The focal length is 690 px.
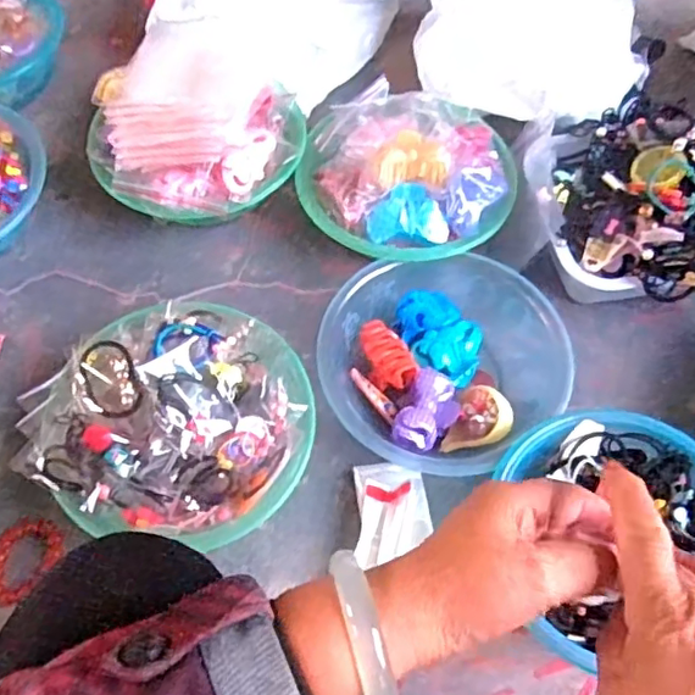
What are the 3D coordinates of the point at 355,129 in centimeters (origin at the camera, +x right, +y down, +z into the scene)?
(0.9, -24.6, 79.1)

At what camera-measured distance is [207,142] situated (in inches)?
27.98

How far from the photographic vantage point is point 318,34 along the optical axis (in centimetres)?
92.5

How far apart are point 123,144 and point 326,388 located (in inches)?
13.12

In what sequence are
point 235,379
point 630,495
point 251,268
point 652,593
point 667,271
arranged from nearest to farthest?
point 652,593
point 630,495
point 235,379
point 667,271
point 251,268

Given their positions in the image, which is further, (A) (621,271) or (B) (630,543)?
(A) (621,271)

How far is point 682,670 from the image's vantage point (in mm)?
252

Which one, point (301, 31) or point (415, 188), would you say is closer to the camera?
point (415, 188)

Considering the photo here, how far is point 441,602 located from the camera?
283 mm

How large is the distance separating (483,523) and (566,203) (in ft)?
1.721

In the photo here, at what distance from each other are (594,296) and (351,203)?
29.4cm

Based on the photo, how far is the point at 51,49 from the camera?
871 mm

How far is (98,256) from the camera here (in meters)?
0.801

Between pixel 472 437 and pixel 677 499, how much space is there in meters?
0.183

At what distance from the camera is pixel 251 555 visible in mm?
634

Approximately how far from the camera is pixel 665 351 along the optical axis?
2.470 ft

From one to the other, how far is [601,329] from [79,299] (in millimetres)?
587

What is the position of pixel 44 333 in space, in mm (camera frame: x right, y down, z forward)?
(-330, -15, 747)

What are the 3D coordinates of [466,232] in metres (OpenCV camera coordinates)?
(0.125, -0.120, 0.728)

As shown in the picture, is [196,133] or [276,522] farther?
[196,133]

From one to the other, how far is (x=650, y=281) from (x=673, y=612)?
1.635ft

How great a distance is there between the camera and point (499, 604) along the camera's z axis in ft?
0.916

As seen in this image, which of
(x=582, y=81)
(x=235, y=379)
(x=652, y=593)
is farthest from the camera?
(x=582, y=81)
